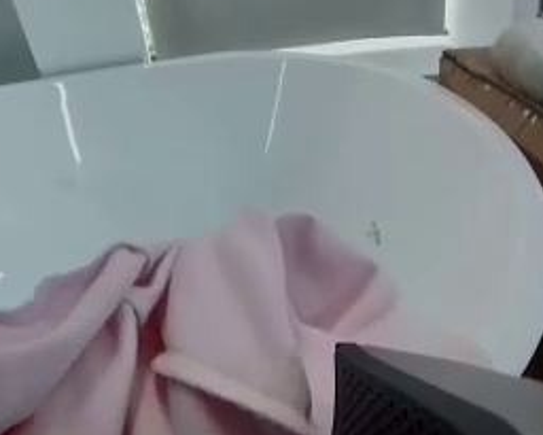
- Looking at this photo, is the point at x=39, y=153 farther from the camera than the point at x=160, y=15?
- no
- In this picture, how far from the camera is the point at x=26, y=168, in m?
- 0.481 metres from the camera.
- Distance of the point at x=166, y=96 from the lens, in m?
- Depth: 0.493 metres.
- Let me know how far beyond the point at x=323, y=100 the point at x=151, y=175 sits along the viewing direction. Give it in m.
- 0.092 metres behind.
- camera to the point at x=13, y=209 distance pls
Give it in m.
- About 0.500 metres.
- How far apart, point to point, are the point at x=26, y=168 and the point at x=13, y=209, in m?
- Around 0.099 metres.
